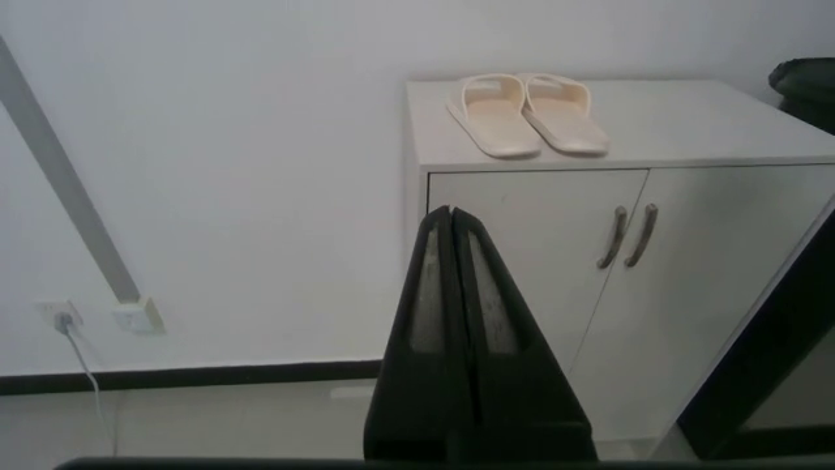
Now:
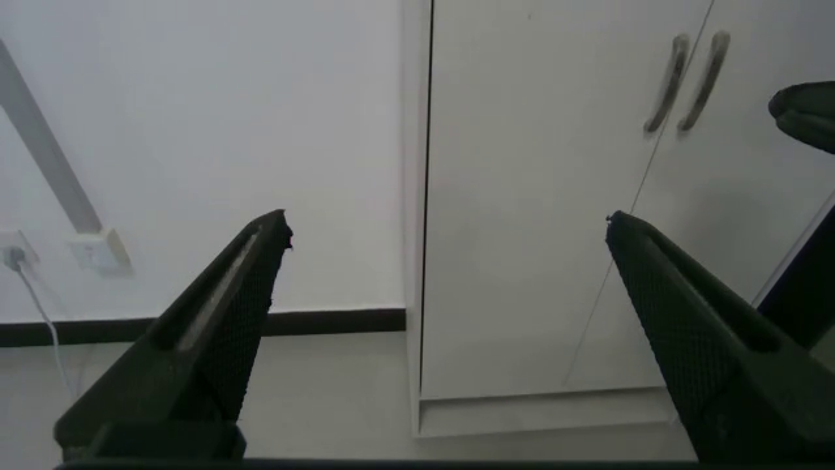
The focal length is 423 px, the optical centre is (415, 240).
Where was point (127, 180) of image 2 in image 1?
[164, 262]
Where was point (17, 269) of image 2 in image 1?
[65, 332]
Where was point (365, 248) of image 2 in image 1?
[370, 311]
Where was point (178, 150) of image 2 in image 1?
[209, 238]
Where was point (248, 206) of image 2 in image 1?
[268, 280]
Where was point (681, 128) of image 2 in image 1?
[627, 264]
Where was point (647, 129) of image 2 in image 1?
[599, 266]
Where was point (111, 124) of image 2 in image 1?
[153, 219]
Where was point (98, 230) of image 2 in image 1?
[137, 300]
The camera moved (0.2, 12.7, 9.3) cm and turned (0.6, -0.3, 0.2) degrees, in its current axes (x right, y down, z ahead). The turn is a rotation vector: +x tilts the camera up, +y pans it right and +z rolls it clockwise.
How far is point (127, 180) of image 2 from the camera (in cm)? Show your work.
Same point in image 1: (164, 262)
Lens distortion: small
Corrected for the turn = (164, 262) rotated by (-0.6, 0.3, -0.2) degrees = (167, 267)
Disparity in y = 267 - 180 = 87 px
Pixels from centre = 267 - 240 = 27 px
Depth = (focal length · move down - pixels from centre · move ahead) / disparity = (423 · 12.7 - 27 · 9.3) / 87 = (5372.1 - 251.1) / 87 = 5121 / 87 = 58.9 cm
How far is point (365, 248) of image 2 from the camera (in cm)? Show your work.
Same point in image 1: (370, 311)
Lens distortion: small
Corrected for the turn = (370, 311) rotated by (-0.6, 0.3, -0.2) degrees = (372, 316)
Disparity in y = 316 - 248 = 68 px
Pixels from centre = 316 - 240 = 76 px
Depth = (focal length · move down - pixels from centre · move ahead) / disparity = (423 · 12.7 - 76 · 9.3) / 68 = (5372.1 - 706.8) / 68 = 4665.3 / 68 = 68.6 cm
